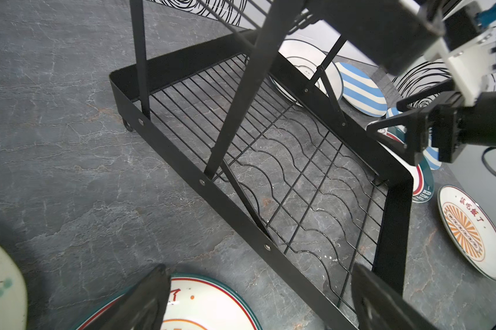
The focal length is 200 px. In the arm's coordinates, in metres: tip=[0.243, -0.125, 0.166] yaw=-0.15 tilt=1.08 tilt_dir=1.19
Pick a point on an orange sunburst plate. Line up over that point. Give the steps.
Orange sunburst plate: at (201, 304)
Spot straight below the gripper: (208, 281)
Gap right in the picture ≈ -0.004 m
Gap up in the picture ≈ -0.019 m
Picture right, in the arm's axes = (cos(yaw), sin(yaw)) = (cos(-0.15), sin(-0.15)) = (0.989, -0.149)
Picture up, in the arm's axes = (-sin(yaw), cos(yaw)) = (0.149, 0.989)
Move = gap right × picture right + gap up × picture up = -0.004 × (0.989, -0.149) + (-0.019) × (0.149, 0.989) = (-0.007, -0.018) m
New position = tip + move = (0.243, -0.125) + (-0.007, -0.018) = (0.236, -0.143) m
Length of the move = √((-0.007)² + (-0.018)²) = 0.019 m
Lined up before moving (within 0.02 m)? 0.019 < 0.02, so yes
